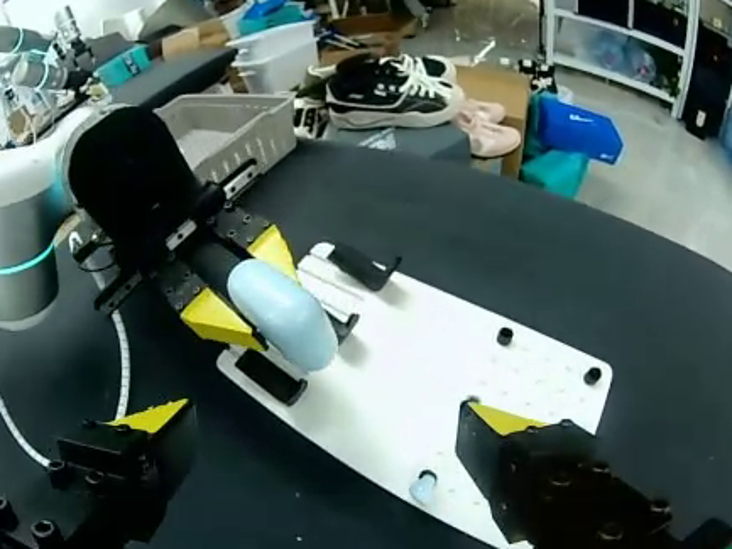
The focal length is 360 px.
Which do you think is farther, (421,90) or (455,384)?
(421,90)

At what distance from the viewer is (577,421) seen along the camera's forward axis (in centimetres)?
21.3

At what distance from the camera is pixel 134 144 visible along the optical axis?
0.159 meters

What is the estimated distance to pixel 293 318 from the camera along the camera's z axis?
130mm

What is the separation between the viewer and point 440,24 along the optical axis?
3251 millimetres

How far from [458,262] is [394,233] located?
0.074m

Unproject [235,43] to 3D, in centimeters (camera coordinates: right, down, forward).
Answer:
(-60.7, -114.8, 139.8)

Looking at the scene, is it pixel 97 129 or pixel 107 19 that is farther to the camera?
pixel 107 19

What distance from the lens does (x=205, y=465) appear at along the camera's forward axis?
0.235 meters

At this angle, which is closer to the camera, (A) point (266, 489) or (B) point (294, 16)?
(A) point (266, 489)

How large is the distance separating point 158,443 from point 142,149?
16.7cm

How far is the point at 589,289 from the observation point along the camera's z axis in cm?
28.7

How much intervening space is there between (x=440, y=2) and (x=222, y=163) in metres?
4.927

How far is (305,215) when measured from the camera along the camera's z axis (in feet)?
1.321

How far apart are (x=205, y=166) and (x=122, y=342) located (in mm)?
226

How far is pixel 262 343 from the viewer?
0.148 meters

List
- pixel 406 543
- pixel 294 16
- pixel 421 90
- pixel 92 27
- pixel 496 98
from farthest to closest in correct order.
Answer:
pixel 92 27, pixel 294 16, pixel 496 98, pixel 421 90, pixel 406 543

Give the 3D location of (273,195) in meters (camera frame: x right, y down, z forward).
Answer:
(-0.118, -0.103, 0.438)

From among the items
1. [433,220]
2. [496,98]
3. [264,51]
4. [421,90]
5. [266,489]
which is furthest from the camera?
[264,51]

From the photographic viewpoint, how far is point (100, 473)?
0.160 feet

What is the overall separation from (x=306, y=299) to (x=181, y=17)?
167.24 inches

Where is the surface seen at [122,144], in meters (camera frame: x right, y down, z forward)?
(-0.132, -0.073, 0.153)

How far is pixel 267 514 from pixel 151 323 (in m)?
0.239
